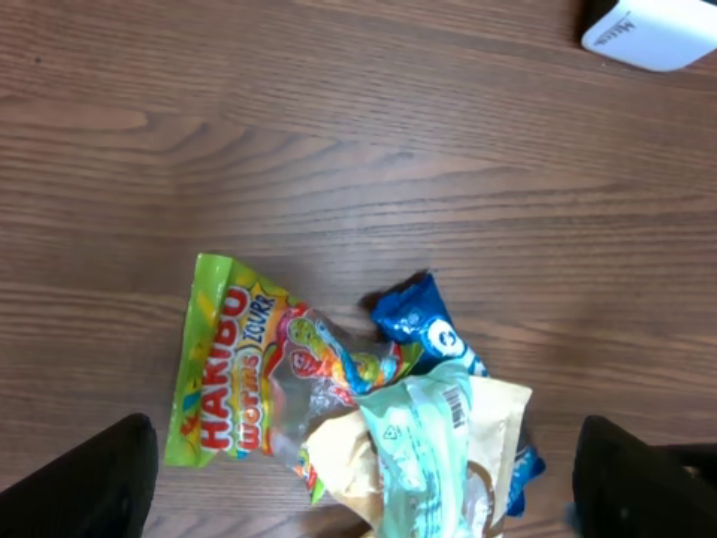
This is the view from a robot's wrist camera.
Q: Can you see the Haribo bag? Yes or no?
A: yes
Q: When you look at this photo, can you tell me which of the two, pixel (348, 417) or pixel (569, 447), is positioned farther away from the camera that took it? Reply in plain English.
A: Of pixel (348, 417) and pixel (569, 447), the camera is farther from pixel (348, 417).
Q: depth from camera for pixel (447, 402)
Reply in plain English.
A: Pixel (447, 402) appears at a camera distance of 30.0 centimeters.
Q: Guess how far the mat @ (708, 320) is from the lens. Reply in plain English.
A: I can't see the mat here.
